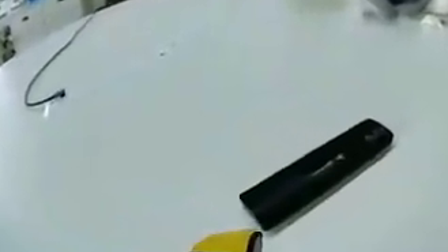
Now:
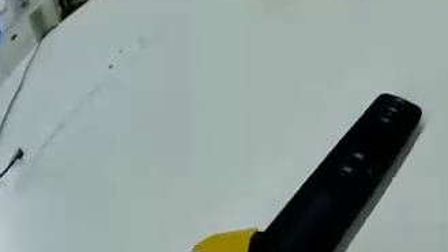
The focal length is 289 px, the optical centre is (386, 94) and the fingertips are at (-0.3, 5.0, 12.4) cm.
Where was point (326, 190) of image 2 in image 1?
[306, 172]
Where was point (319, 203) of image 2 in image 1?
[296, 181]
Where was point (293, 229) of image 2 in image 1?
[273, 191]
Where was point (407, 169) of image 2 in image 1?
[371, 175]
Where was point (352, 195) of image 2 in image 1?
[322, 181]
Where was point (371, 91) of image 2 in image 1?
[362, 118]
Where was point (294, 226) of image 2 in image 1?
[274, 193]
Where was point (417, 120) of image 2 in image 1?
[388, 142]
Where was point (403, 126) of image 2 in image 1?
[377, 144]
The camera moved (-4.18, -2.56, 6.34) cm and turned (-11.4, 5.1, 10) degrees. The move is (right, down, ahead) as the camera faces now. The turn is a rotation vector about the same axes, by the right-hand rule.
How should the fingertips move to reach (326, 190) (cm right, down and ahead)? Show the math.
Match in image 1: (306, 172)
Lens distortion: small
Corrected for the turn = (306, 172) rotated by (11.4, -5.1, -10) degrees = (291, 129)
Disparity in y = 129 - 190 = -61 px
Pixels from centre = 129 - 94 = 35 px
Depth = (focal length * move down - pixels from centre * move ahead) / disparity = (289 * (-2.56) - 35 * 6.34) / (-61) = (-739.84 - 221.9) / (-61) = -961.74 / (-61) = 15.8 cm
Right of the camera ≈ -3.5 cm
Down from the camera ≈ 5.5 cm
Offset = (right, down, depth) - fingertips = (-3.5, 5.5, 15.8) - (-0.3, 5.0, 12.4) = (-3.2, 0.5, 3.4) cm
Between the fingers? no
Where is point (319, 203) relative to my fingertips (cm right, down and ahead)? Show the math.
Match in image 1: (296, 181)
Lens distortion: large, but it mostly cancels out here
Corrected for the turn = (296, 181) rotated by (11.4, -5.1, -10) degrees = (283, 139)
Disparity in y = 139 - 203 = -64 px
Pixels from centre = 139 - 94 = 45 px
Depth = (focal length * move down - pixels from centre * move ahead) / disparity = (289 * (-2.56) - 45 * 6.34) / (-64) = (-739.84 - 285.3) / (-64) = -1025.14 / (-64) = 16.0 cm
Right of the camera ≈ -4.0 cm
Down from the camera ≈ 6.4 cm
Offset = (right, down, depth) - fingertips = (-4.0, 6.4, 16.0) - (-0.3, 5.0, 12.4) = (-3.7, 1.4, 3.6) cm
Between the fingers? no
